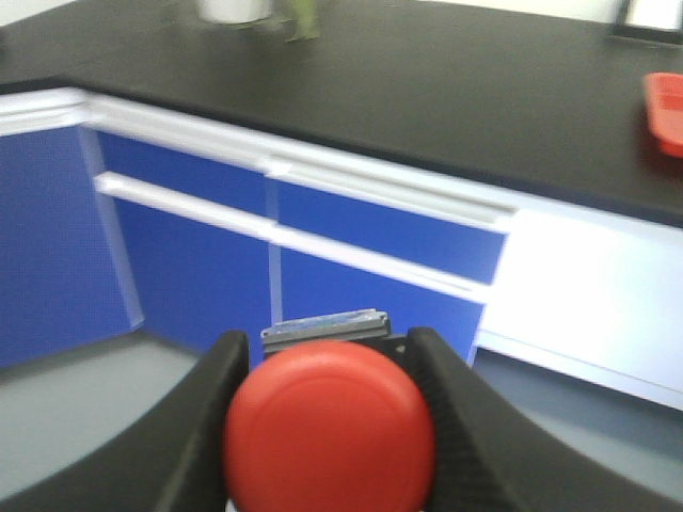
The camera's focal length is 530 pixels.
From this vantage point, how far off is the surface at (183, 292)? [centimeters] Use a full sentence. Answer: The depth of the surface at (183, 292) is 120.0 cm.
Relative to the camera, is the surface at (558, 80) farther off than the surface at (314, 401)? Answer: Yes.
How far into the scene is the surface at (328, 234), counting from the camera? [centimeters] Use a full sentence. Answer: The distance from the camera to the surface at (328, 234) is 90.8 cm.
